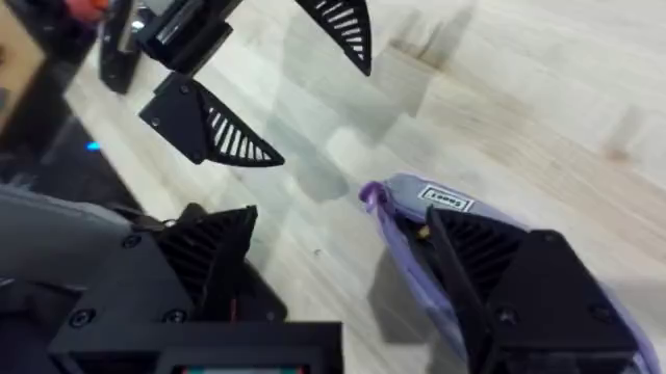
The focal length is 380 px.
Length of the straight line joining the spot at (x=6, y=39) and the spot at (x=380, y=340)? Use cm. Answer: 151.5 centimeters
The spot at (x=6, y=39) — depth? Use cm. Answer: 121.2 centimeters
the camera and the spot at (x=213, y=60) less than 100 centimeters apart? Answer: yes
